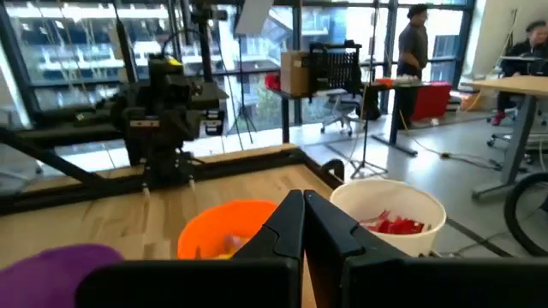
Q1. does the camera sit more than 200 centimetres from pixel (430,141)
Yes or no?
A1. yes

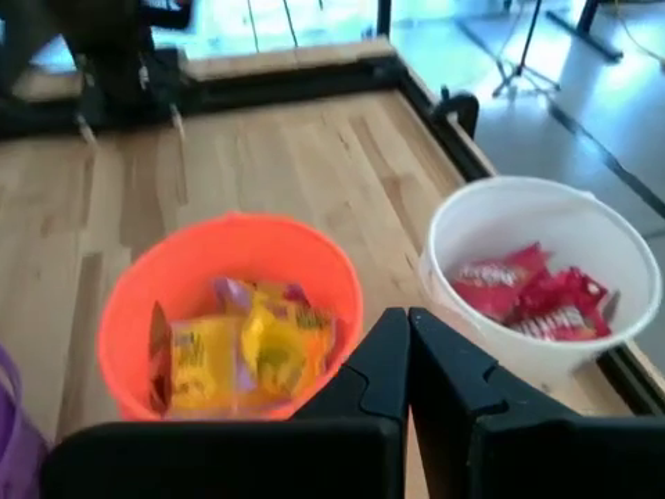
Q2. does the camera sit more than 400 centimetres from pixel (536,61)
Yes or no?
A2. no

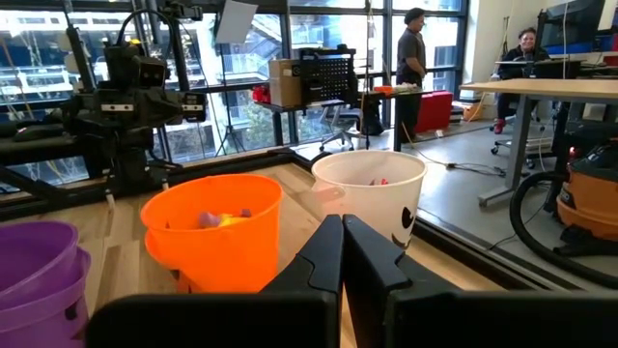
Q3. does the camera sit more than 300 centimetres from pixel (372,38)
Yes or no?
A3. yes

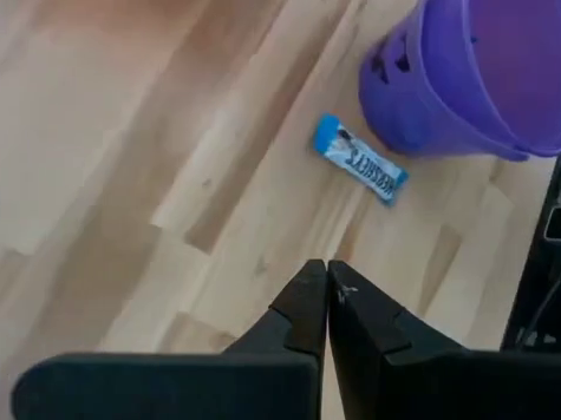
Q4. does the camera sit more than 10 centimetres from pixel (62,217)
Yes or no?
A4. yes

